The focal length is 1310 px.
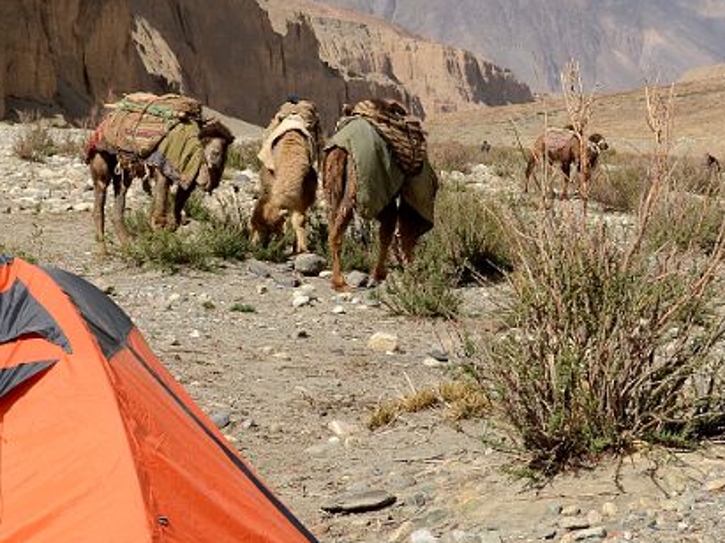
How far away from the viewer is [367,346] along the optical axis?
9584 mm

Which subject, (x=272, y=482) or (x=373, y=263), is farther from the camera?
(x=373, y=263)

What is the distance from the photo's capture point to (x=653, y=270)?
6.36 meters

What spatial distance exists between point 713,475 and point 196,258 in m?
5.99

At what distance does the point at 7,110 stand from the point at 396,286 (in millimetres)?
44517

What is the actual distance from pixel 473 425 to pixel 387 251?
435cm

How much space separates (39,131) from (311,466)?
1521 centimetres

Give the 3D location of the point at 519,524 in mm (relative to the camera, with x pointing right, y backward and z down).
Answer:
(686, -5805, 1107)

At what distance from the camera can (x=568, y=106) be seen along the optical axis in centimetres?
604

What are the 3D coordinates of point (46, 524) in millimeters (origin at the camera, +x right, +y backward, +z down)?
(-1152, -4780, 921)

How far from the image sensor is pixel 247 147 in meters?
22.4

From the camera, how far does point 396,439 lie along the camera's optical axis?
288 inches

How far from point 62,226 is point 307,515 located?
290 inches

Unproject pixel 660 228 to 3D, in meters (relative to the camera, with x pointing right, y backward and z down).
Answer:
(1.55, -6.87, -0.23)

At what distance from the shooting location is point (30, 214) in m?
13.8

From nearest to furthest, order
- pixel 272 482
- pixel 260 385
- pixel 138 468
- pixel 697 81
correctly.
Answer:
pixel 138 468 < pixel 272 482 < pixel 260 385 < pixel 697 81

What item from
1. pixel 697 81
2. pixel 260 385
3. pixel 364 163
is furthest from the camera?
pixel 697 81

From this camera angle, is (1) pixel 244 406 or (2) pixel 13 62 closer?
(1) pixel 244 406

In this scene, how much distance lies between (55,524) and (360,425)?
3102 millimetres

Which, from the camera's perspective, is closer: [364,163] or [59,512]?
[59,512]

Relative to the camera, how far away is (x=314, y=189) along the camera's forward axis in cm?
1108

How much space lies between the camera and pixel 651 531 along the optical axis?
5.53 m

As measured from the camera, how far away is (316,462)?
717 centimetres
